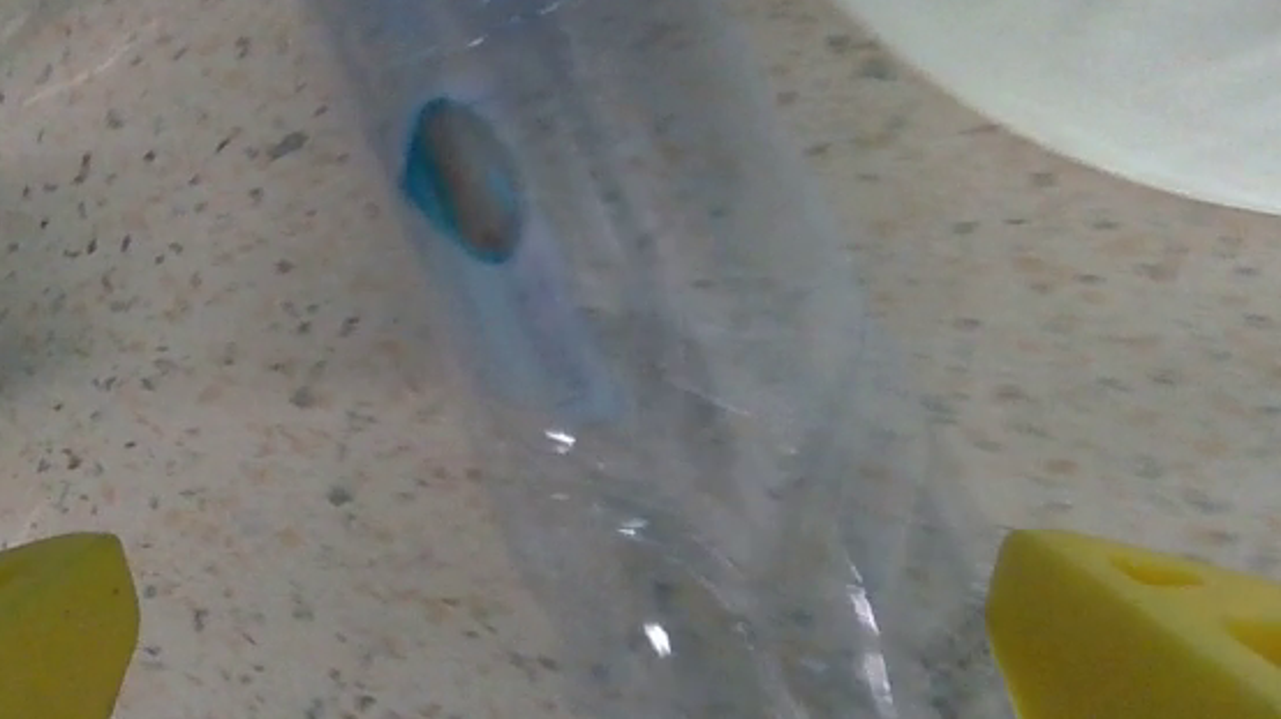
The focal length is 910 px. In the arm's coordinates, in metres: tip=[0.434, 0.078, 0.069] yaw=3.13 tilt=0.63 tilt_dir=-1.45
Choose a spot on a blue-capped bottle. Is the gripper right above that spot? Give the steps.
Blue-capped bottle: at (641, 285)
Where the gripper would land: (589, 512)
Error right in the image ≈ 0.010 m
Error up in the image ≈ 0.036 m
Image right, in the arm's axes = (cos(yaw), sin(yaw)) = (cos(3.13), sin(3.13)) = (-1.000, 0.012)
Image up, in the arm's axes = (-sin(yaw), cos(yaw)) = (-0.012, -1.000)
Move = error right × image right + error up × image up = 0.010 × (-1.000, 0.012) + 0.036 × (-0.012, -1.000) = (-0.010, -0.036) m
Target = tip + move = (0.434, 0.078) + (-0.010, -0.036) = (0.424, 0.042) m
Length of the move = √((-0.010)² + (-0.036)²) = 0.037 m
Lined up (within 0.02 m)? 0.037 ≥ 0.02, so no
